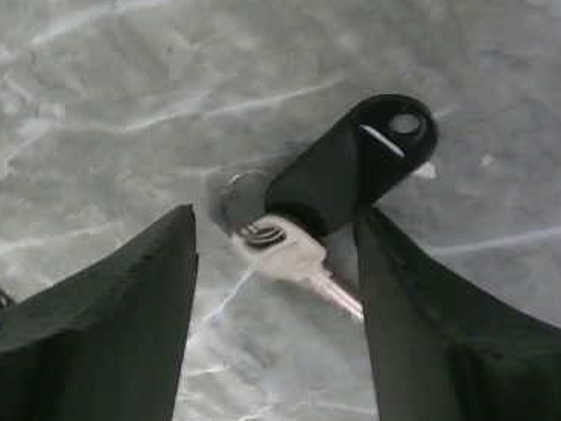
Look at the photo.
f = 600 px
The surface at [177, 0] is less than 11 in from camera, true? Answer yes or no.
Yes.

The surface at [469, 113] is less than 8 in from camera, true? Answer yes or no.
Yes.

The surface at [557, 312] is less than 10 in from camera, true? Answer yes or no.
Yes.

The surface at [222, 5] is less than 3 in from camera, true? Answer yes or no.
No.

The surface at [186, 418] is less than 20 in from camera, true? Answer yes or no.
Yes.

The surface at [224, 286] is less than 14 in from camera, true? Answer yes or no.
Yes.

